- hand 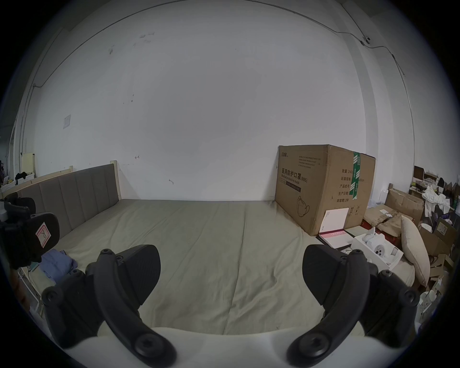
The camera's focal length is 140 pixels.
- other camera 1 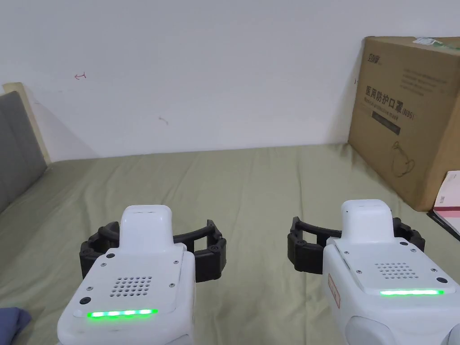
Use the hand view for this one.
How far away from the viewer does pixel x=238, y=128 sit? It's roughly 105.0 cm from the lens.
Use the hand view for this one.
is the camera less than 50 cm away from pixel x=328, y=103 no
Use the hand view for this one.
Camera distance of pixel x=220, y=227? Roughly 74.7 cm.
